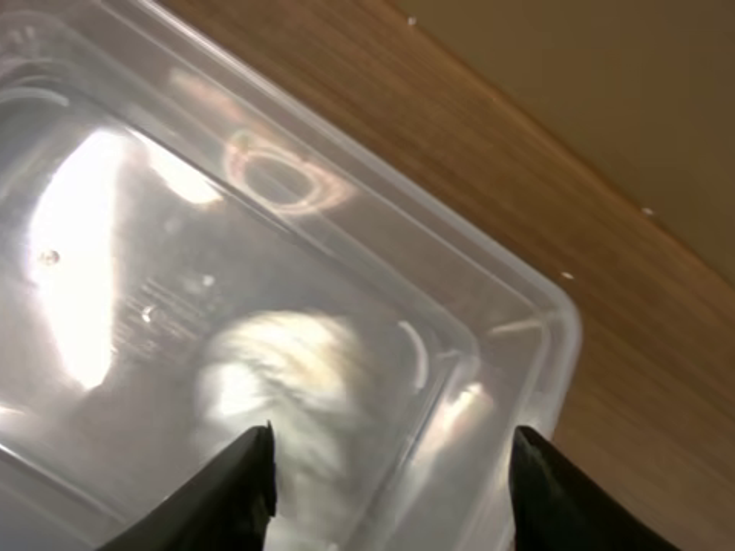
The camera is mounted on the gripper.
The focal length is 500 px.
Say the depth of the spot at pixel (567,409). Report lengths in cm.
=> Looks like 31.4 cm.
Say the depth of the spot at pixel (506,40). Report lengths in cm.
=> Looks like 32.0 cm.
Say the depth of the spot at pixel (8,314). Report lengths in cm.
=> Looks like 25.2 cm.
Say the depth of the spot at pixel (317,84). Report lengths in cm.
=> Looks like 33.0 cm.
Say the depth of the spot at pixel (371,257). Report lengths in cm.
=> Looks like 30.5 cm.
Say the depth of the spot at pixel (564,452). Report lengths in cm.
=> Looks like 30.5 cm.
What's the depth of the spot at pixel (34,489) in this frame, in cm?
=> 23.5 cm or so.
